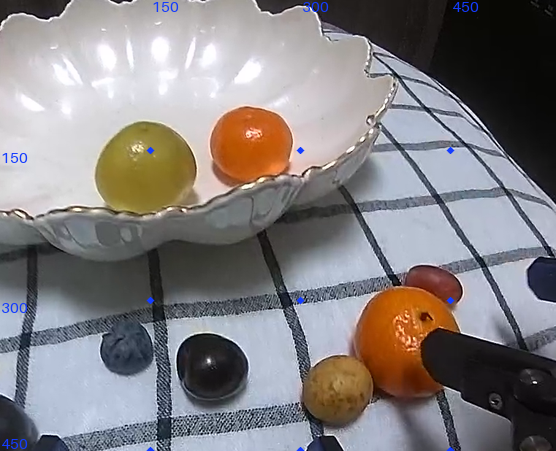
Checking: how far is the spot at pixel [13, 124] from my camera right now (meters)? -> 0.267m
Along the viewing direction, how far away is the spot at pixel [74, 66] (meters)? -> 0.313m
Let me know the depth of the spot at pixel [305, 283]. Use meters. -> 0.215m
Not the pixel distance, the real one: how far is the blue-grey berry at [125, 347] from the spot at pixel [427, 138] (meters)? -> 0.267m
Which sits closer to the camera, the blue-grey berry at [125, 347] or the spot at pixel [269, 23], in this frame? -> the blue-grey berry at [125, 347]
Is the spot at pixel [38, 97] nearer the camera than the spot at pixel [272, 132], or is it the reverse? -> the spot at pixel [272, 132]
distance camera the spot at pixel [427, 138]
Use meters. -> 0.329m
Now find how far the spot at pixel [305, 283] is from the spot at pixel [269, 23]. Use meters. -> 0.219m
